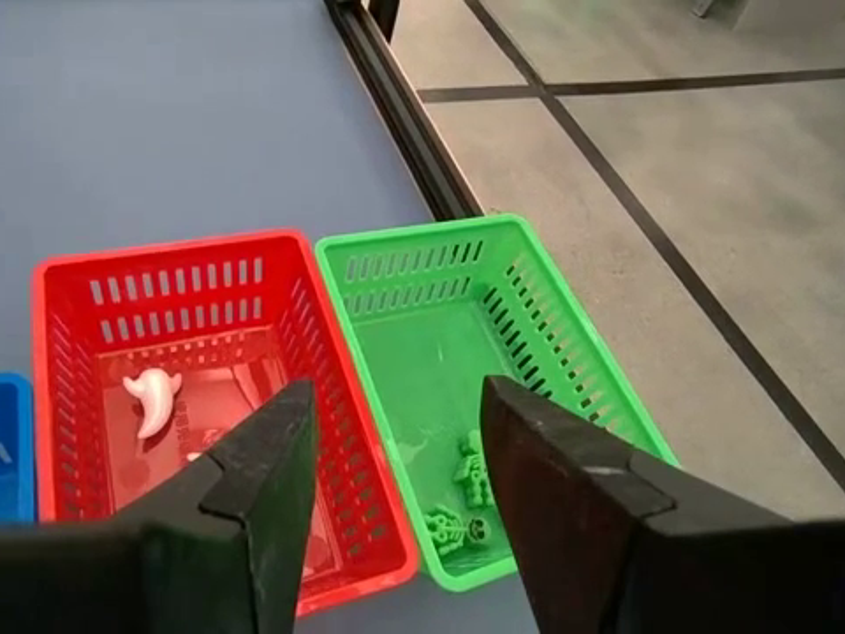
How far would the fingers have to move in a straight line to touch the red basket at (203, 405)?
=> 17.3cm.
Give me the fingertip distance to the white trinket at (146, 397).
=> 17.0cm.
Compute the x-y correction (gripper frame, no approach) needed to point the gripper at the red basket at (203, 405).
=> Left by 7.4cm, down by 7.5cm.
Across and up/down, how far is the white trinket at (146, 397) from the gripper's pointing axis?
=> Left by 9.5cm, down by 6.5cm.
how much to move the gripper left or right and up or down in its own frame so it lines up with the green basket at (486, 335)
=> Right by 6.9cm, down by 6.3cm.
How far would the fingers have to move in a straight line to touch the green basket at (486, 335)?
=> 21.4cm.
